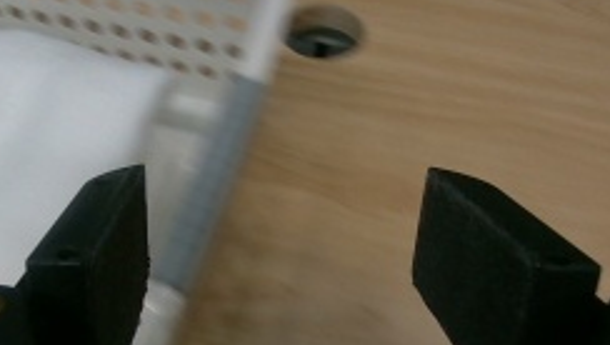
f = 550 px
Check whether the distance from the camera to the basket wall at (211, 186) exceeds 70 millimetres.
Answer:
yes
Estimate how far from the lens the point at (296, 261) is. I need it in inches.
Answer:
That's 9.2 inches.
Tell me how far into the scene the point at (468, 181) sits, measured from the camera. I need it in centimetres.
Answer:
9.6 centimetres, roughly.
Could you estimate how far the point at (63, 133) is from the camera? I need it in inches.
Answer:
It's roughly 7.6 inches from the lens.
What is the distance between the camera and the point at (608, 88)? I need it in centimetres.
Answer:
It's 30.8 centimetres away.
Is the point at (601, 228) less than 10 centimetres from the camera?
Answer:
no
